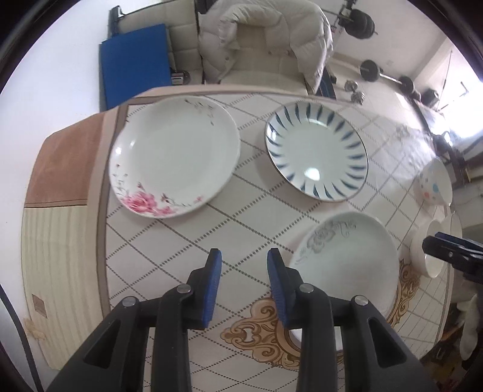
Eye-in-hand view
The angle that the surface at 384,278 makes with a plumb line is 59 deg.
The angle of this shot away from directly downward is 16 deg.
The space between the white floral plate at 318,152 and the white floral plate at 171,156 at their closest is 4.4 cm.
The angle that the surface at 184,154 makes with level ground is 0 deg.
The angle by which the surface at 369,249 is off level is 17 deg.
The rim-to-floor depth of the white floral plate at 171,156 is 2.1 cm.
